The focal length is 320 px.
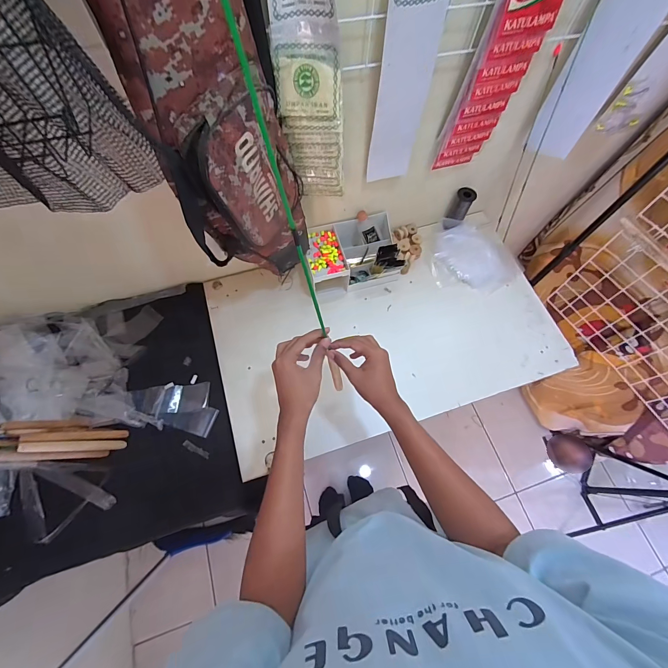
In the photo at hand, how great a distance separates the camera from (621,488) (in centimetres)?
130.3

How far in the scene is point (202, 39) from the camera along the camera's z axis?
332mm

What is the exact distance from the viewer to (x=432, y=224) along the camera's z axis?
90.4 cm

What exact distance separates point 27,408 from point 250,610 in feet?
2.123

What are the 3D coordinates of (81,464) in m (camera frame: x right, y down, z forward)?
(-0.497, 0.257, 0.638)

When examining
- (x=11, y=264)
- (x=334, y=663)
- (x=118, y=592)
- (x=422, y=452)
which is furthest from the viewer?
(x=118, y=592)

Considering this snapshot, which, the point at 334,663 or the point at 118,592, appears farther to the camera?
the point at 118,592

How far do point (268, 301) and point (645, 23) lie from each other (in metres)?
0.827

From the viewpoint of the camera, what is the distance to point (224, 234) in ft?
1.722

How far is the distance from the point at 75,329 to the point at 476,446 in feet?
4.696

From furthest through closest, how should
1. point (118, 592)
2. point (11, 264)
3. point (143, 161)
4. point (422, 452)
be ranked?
1. point (118, 592)
2. point (11, 264)
3. point (422, 452)
4. point (143, 161)

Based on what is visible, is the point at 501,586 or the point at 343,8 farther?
the point at 343,8

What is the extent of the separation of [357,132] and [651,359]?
39.19 inches

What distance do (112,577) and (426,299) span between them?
1360mm

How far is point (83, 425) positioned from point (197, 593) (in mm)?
811

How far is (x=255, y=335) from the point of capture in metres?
0.790

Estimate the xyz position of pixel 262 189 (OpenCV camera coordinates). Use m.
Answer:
(-0.108, -0.219, 0.492)

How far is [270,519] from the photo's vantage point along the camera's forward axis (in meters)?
0.391

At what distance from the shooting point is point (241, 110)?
388 millimetres

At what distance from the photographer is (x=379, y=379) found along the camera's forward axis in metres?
0.485

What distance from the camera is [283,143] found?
485mm

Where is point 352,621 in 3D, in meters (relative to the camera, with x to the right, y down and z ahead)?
(0.015, 0.224, 0.253)

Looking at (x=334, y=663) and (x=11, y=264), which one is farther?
(x=11, y=264)
